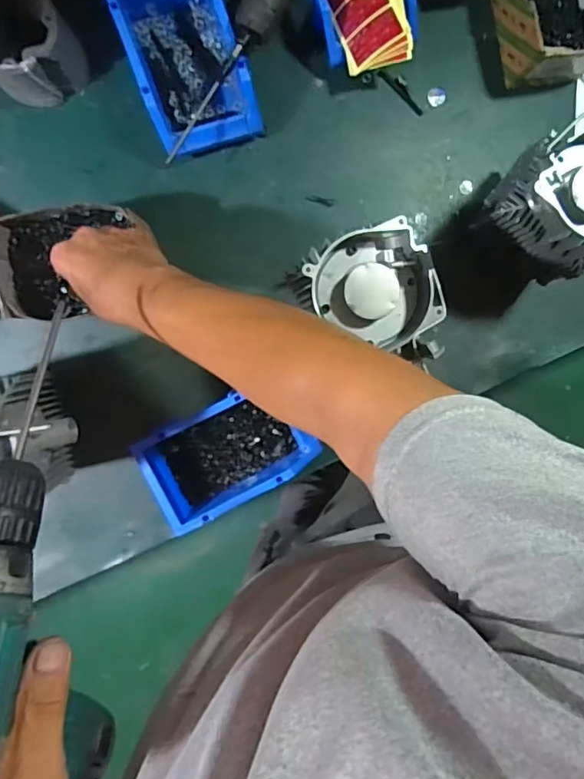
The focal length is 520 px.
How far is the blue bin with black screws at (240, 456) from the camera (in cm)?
60.5
